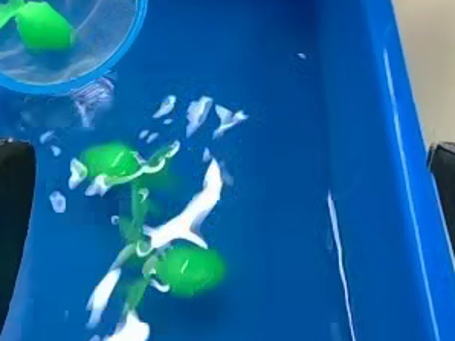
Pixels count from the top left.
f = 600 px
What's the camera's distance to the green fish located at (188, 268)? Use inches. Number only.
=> 7.7
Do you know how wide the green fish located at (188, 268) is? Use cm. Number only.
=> 2.0
